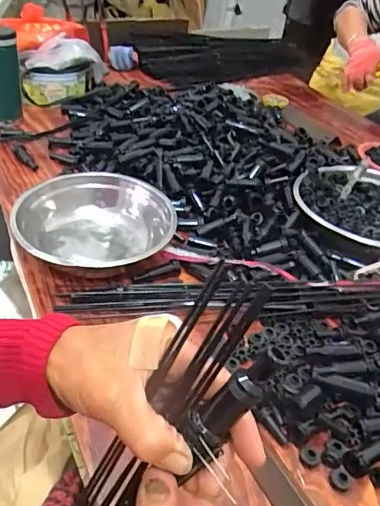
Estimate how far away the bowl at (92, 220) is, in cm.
68.9
